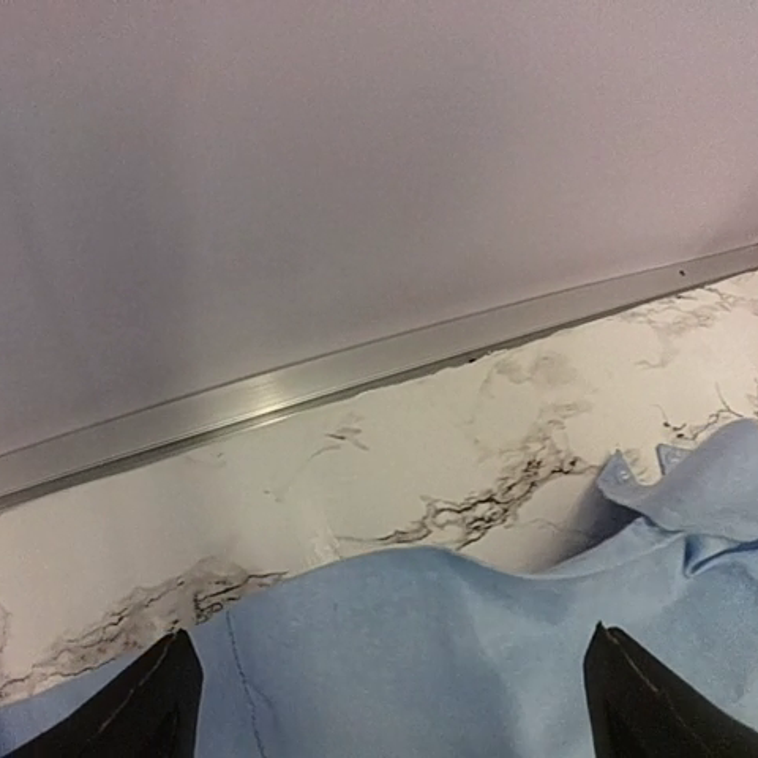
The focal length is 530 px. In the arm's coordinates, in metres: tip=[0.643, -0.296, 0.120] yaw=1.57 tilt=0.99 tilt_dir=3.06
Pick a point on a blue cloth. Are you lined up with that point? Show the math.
Blue cloth: pixel (744, 575)
Spot straight below the gripper: (370, 672)
Offset right in the picture ~ 0.133 m
Offset up in the picture ~ 0.020 m
Picture right, in the arm's axes = (cos(yaw), sin(yaw)) = (cos(1.57), sin(1.57)) = (0.001, 1.000)
Picture up, in the arm's axes = (-sin(yaw), cos(yaw)) = (-1.000, 0.001)
Move = offset right * picture right + offset up * picture up = 0.133 * (0.001, 1.000) + 0.020 * (-1.000, 0.001) = (-0.020, 0.133) m
Goal = tip + move = (0.643, -0.296) + (-0.020, 0.133) = (0.623, -0.163) m
Distance to move = sqrt((-0.020)**2 + 0.133**2) = 0.134 m
Lined up (within 0.02 m)? 0.134 >= 0.02, so no
